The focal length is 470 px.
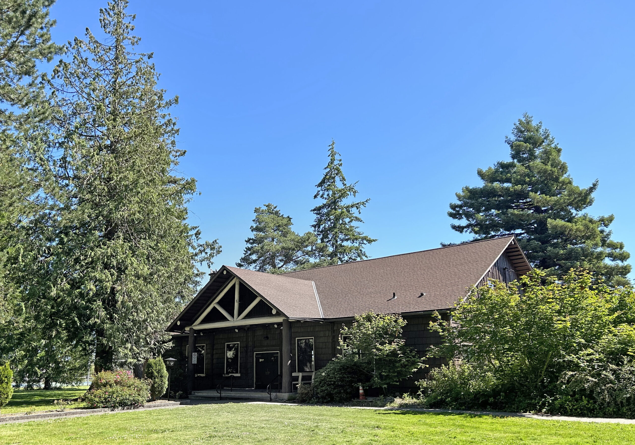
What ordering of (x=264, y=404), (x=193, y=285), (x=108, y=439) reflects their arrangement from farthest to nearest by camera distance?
(x=193, y=285) > (x=264, y=404) > (x=108, y=439)

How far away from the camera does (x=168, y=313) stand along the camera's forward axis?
25469mm

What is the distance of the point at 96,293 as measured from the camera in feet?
65.3

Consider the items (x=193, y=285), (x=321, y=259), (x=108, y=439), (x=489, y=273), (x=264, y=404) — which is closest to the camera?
(x=108, y=439)

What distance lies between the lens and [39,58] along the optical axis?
15891mm

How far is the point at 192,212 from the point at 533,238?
23.5m

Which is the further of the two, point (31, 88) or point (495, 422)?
point (31, 88)

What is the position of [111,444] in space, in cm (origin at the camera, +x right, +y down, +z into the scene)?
(-374, 403, 862)

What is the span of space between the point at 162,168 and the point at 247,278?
26.4 feet

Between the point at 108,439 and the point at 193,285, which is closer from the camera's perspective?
the point at 108,439

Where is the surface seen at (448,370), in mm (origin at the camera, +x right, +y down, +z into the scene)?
(3961, 4473, 14398)

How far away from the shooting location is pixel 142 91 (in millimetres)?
23891

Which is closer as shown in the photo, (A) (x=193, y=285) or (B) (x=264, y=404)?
(B) (x=264, y=404)

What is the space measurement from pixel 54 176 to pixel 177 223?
5.75 meters

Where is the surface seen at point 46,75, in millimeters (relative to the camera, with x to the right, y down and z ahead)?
(-12548, -6823, 22000)

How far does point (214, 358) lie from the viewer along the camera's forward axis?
2345 centimetres

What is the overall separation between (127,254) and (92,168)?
4085 millimetres

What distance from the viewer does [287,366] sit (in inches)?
691

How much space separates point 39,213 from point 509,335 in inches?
727

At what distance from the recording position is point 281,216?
184ft

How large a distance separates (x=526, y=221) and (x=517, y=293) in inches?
851

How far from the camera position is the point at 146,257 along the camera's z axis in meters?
21.9

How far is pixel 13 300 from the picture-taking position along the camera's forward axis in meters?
21.2
